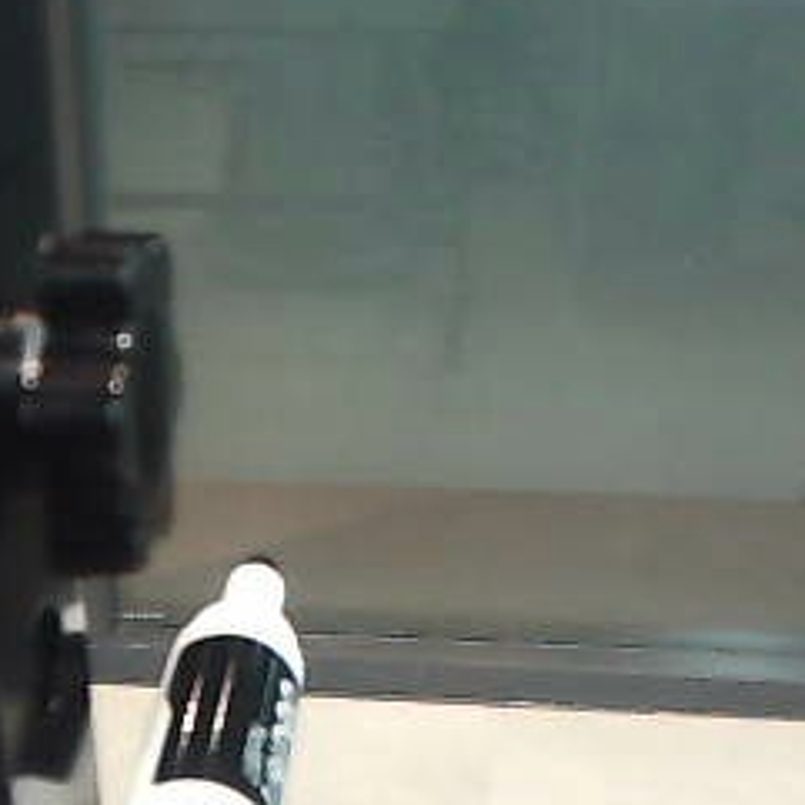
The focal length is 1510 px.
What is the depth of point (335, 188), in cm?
167.1
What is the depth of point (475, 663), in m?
1.834
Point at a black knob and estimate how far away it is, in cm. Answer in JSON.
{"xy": [85, 359], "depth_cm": 8.6}
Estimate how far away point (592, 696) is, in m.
1.841
